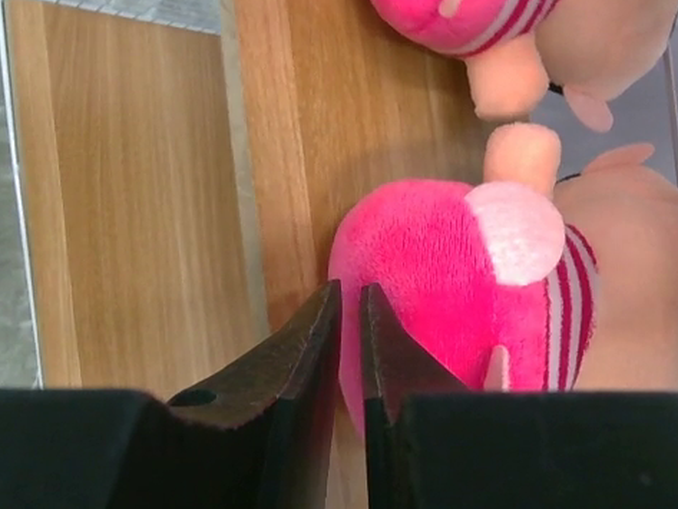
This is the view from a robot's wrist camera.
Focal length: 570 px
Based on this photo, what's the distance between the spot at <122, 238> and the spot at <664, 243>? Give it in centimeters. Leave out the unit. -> 32.6
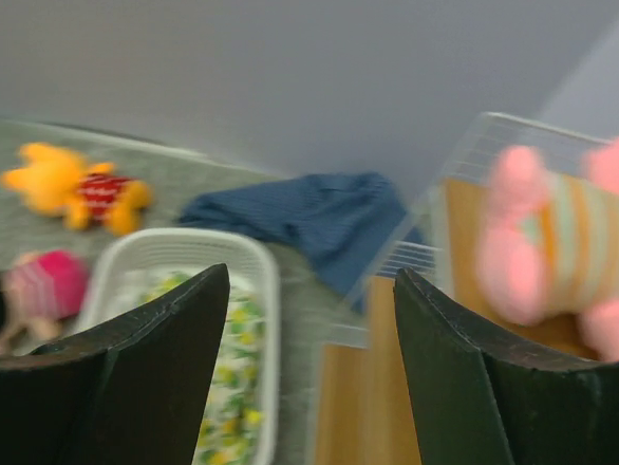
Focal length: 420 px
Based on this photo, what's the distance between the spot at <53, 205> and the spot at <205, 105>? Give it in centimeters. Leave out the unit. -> 28.9
